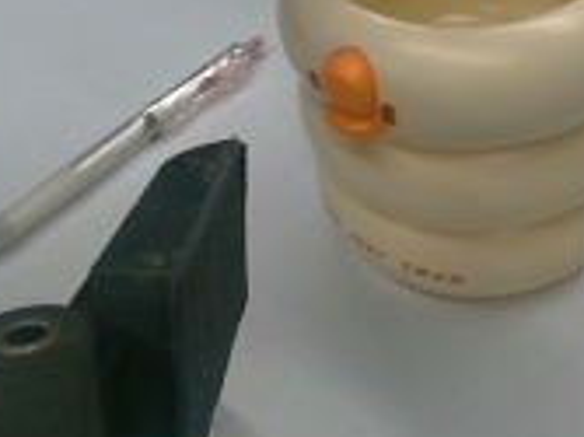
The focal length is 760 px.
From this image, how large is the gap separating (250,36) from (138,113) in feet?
0.22

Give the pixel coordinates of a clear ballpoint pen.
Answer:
(117, 145)

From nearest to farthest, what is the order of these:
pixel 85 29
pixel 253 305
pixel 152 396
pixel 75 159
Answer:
pixel 152 396, pixel 253 305, pixel 75 159, pixel 85 29

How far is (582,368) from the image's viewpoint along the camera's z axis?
212mm

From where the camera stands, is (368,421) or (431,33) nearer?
(431,33)

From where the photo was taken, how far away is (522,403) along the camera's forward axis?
210mm

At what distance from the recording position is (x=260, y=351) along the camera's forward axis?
9.33 inches

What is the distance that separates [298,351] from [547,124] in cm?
10.5

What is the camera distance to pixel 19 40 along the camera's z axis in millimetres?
366

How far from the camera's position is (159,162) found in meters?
0.30

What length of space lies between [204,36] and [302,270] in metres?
0.14

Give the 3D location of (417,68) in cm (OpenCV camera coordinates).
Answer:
(2.8, -3.3, 16.2)

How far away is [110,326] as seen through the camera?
75 mm

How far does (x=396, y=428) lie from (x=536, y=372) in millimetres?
43

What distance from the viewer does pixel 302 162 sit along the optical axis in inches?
11.12

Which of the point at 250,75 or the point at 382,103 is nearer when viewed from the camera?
the point at 382,103

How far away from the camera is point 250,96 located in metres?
0.31

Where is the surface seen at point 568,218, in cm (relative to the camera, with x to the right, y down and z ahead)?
(7.5, 0.0, 20.1)
